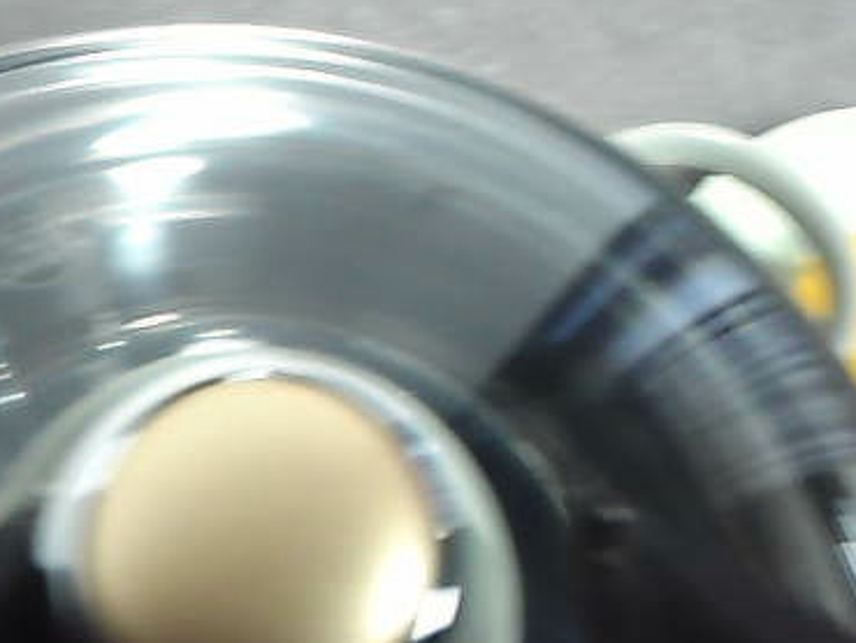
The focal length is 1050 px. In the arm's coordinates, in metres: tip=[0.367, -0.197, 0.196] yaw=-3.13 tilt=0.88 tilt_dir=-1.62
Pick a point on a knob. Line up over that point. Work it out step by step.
Knob: pixel (260, 548)
Spot straight below the gripper: (322, 518)
Error right in the picture: about -0.008 m
Error up in the picture: about -0.008 m
Picture right, in the arm's axes = (cos(yaw), sin(yaw)) = (cos(-3.13), sin(-3.13)) = (-1.000, -0.012)
Picture up, in the arm's axes = (-sin(yaw), cos(yaw)) = (0.012, -1.000)
Move = error right * picture right + error up * picture up = -0.008 * (-1.000, -0.012) + (-0.008) * (0.012, -1.000) = (0.008, 0.008) m
Target = tip + move = (0.367, -0.197) + (0.008, 0.008) = (0.375, -0.189) m
Length of the move = sqrt(0.008^2 + 0.008^2) = 0.011 m
Lined up before moving (within 0.02 m)? 0.011 < 0.02, so yes
